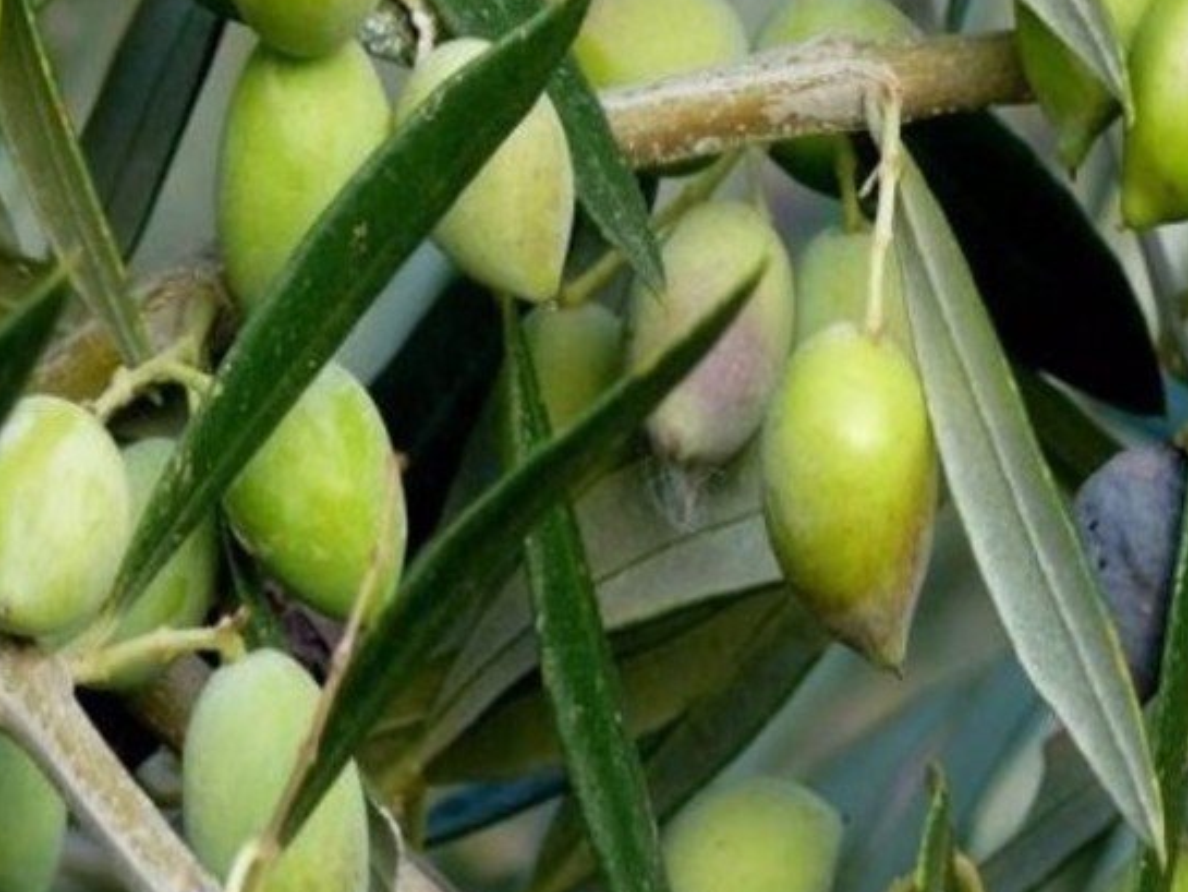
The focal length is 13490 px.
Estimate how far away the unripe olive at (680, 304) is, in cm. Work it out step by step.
Opposite edges: (721, 197), (702, 469)
Real size: about 2.1 cm
Size in the image = sqrt((721 - 702)^2 + (469 - 197)^2) = 273 px
Depth = focal length * real size / size in the image = 13490 * 2.1 / 273 = 103.8 cm
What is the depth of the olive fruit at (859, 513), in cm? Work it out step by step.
Opposite edges: (852, 322), (852, 647)
Real size: about 2.4 cm
Size in the image = 647 - 322 = 325 px
Depth = focal length * real size / size in the image = 13490 * 2.4 / 325 = 99.6 cm
